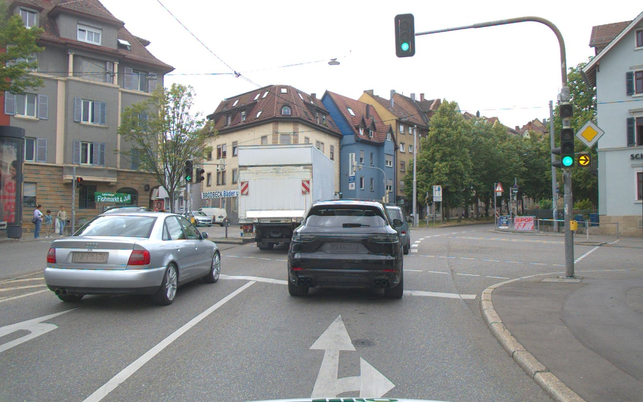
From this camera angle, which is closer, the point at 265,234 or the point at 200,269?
the point at 200,269

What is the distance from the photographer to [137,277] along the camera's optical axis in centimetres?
734

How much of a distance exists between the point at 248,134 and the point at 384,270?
187 ft

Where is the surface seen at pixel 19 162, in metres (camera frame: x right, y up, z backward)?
(-13.94, 1.52, -24.56)

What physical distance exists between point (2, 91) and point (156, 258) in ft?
54.5

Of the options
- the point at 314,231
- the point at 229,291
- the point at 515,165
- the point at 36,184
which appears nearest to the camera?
the point at 314,231

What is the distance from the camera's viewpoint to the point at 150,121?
42.3m

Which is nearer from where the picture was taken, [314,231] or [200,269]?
[314,231]

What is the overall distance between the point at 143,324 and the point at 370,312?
10.2 feet

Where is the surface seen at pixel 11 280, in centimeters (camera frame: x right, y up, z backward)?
(-617, -154, -1060)

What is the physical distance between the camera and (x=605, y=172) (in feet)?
123

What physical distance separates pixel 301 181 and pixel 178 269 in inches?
368

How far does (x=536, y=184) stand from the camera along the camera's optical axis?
2929 inches

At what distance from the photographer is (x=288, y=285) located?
10.5 m

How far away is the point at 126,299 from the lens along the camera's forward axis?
8.44 meters

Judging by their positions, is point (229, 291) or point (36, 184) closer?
point (229, 291)

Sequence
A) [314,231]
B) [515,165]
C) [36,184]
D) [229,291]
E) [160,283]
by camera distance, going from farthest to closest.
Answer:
[515,165]
[36,184]
[229,291]
[314,231]
[160,283]

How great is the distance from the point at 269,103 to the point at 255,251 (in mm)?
46204

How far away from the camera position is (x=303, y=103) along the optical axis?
6546 centimetres

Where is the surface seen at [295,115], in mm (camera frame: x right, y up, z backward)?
(-3496, 8822, -60650)

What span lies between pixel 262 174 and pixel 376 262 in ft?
33.1

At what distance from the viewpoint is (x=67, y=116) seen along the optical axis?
140 ft

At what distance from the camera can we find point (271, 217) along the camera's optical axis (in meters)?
17.6
